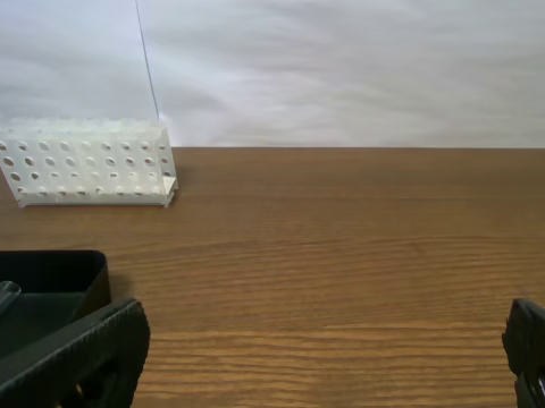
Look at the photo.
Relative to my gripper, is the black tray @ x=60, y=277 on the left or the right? Left.
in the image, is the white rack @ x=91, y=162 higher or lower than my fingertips Higher.
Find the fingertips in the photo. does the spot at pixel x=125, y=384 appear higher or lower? Lower.
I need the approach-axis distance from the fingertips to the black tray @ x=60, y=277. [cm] 15.0 cm.
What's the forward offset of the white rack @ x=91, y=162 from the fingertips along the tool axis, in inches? 11.8 in.
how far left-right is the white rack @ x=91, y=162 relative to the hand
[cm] Left 29.3 cm.
